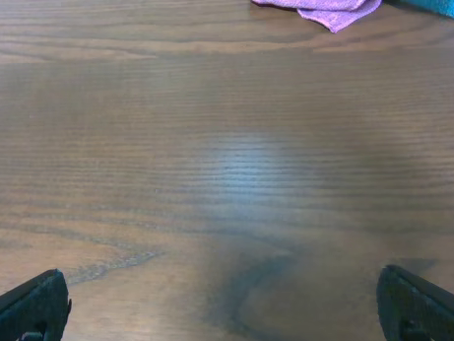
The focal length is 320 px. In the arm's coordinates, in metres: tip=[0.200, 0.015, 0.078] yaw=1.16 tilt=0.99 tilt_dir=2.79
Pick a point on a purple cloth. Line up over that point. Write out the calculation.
Purple cloth: pixel (335, 14)
Where the gripper would land: (230, 330)
Error right in the image ≈ 0.098 m
Error up in the image ≈ 0.258 m
Image right, in the arm's axes = (cos(yaw), sin(yaw)) = (cos(1.16), sin(1.16)) = (0.399, 0.917)
Image up, in the arm's axes = (-sin(yaw), cos(yaw)) = (-0.917, 0.399)
Move = error right × image right + error up × image up = 0.098 × (0.399, 0.917) + 0.258 × (-0.917, 0.399) = (-0.197, 0.193) m
New position = tip + move = (0.200, 0.015) + (-0.197, 0.193) = (0.003, 0.208) m
Distance to move = √((-0.197)² + 0.193²) = 0.276 m
Lined up before the move (within 0.02 m)? 0.276 ≥ 0.02, so no
